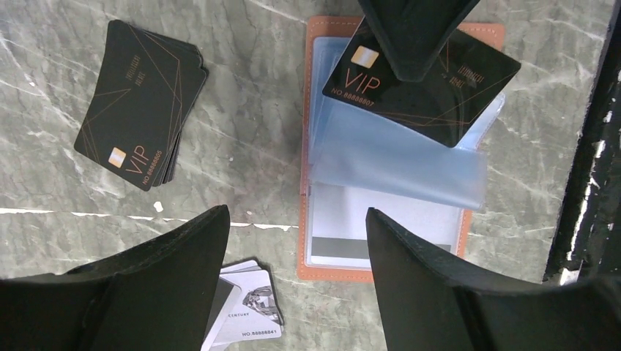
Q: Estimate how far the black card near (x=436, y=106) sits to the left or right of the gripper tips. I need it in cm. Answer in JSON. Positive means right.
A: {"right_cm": 7.3}
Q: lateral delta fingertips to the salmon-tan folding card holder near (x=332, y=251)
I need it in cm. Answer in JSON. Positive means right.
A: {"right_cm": 2.1}
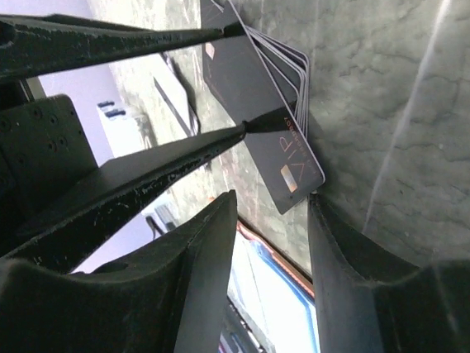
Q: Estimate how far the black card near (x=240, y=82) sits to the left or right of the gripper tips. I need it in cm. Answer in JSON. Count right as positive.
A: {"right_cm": -1.5}
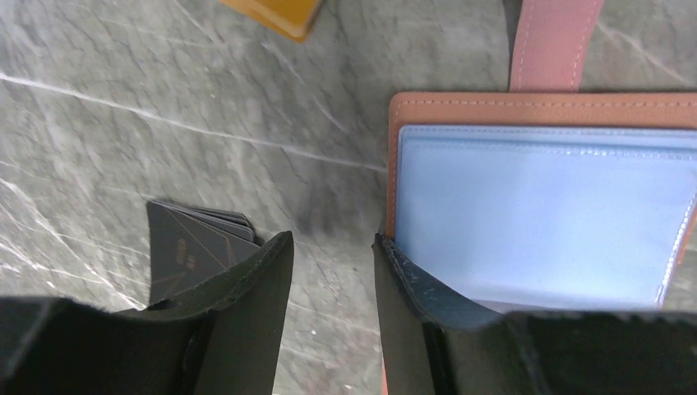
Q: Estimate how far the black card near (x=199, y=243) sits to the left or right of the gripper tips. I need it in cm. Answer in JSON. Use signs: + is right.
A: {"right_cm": -6.5}
